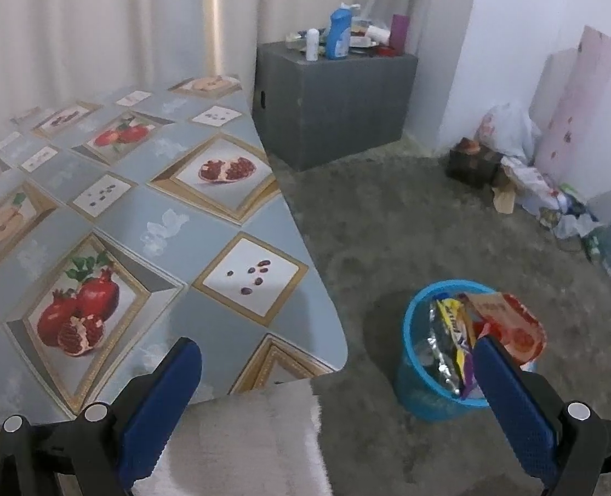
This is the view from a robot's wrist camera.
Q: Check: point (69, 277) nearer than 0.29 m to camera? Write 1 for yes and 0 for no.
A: 1
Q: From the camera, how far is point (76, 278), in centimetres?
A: 19.4 cm
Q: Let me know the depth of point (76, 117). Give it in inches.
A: 13.7 in
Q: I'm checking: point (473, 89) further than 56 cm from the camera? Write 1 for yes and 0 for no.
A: 1
